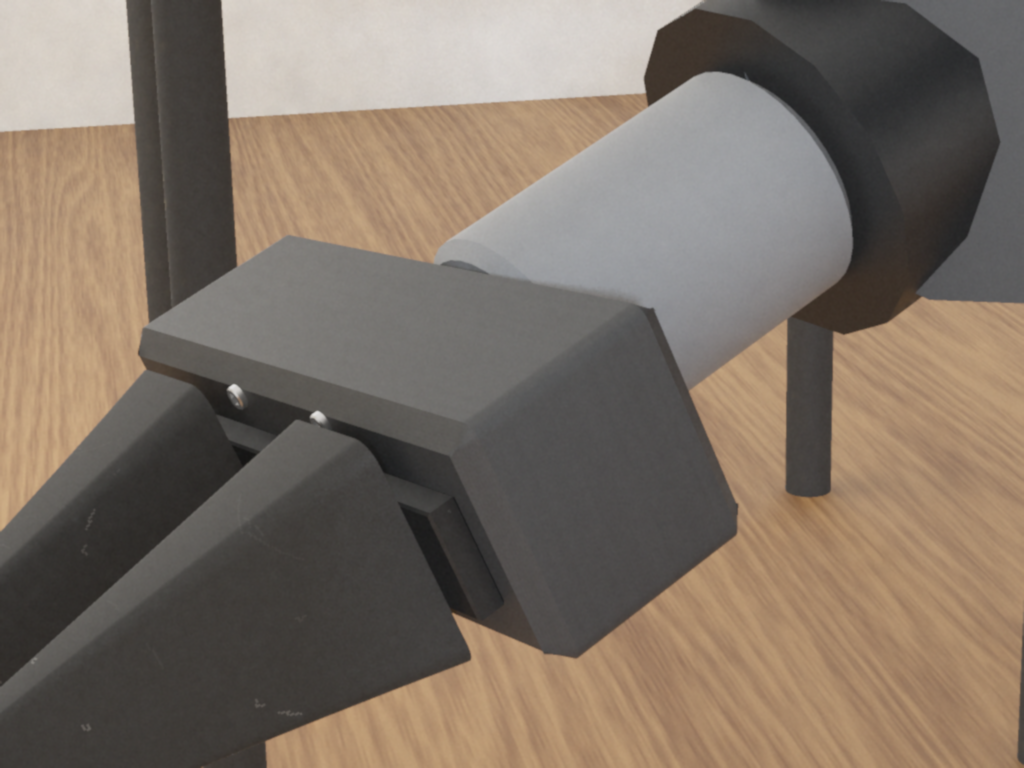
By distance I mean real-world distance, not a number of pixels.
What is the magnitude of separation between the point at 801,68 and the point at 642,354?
9.3 centimetres

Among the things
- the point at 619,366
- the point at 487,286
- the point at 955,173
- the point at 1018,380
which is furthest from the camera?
the point at 1018,380

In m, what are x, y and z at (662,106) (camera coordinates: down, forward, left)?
(-0.056, 0.499, -0.031)

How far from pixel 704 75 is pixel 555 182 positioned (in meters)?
0.044

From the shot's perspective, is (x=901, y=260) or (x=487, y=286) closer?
(x=487, y=286)

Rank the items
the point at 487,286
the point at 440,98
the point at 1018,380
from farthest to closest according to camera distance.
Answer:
the point at 440,98 > the point at 1018,380 > the point at 487,286

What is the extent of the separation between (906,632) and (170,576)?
0.933 metres

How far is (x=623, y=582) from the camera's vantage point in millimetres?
426

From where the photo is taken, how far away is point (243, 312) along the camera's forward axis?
0.496 meters

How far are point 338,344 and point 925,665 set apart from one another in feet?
2.805

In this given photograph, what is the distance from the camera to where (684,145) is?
1.593 ft

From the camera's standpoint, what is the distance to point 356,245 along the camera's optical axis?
6.960ft

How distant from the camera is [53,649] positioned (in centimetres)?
41.8

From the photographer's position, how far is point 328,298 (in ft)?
1.587

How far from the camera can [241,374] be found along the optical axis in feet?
1.553

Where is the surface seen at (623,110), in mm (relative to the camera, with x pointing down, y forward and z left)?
(-295, 2653, -120)

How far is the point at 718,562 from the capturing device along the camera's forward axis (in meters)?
1.406

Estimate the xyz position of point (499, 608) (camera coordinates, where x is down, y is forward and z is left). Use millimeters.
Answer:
(39, 429, 2)

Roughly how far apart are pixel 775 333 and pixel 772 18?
1358mm

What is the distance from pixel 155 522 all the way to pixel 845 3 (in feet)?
0.560

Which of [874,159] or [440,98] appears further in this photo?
[440,98]

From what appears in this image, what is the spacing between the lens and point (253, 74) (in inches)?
104.57
